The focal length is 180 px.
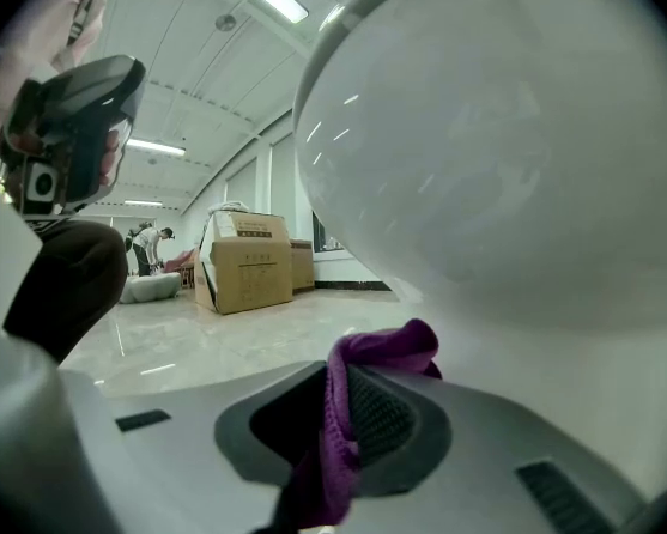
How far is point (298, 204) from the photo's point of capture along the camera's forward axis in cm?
235.0

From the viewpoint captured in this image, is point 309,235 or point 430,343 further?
point 309,235

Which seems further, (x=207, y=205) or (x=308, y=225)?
(x=207, y=205)

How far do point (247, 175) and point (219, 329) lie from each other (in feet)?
11.770

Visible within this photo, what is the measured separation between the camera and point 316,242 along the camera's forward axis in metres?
2.453

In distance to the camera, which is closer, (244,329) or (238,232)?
(244,329)

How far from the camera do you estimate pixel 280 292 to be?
1303 mm

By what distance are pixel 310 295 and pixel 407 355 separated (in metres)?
1.603

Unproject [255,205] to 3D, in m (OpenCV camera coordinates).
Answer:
(-1.393, -1.109, 3.012)

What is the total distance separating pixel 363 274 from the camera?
5.885ft

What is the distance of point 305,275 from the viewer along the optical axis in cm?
183.9

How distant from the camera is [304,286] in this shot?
1.832 metres

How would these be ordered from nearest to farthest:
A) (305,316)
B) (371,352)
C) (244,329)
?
1. (371,352)
2. (244,329)
3. (305,316)

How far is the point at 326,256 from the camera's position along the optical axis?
204.8 centimetres

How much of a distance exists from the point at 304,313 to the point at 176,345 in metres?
0.653

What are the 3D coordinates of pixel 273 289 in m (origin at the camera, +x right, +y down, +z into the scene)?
(-0.429, 0.158, 1.254)

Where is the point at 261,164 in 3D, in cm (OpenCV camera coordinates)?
(-129.7, -185.3, 290.2)

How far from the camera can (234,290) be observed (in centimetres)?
103.3

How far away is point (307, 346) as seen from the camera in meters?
0.576

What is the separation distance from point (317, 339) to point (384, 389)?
0.613 meters

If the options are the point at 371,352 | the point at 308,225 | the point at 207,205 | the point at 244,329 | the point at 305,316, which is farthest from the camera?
the point at 207,205

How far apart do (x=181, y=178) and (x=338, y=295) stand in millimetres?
5566

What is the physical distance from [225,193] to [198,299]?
3.490 meters
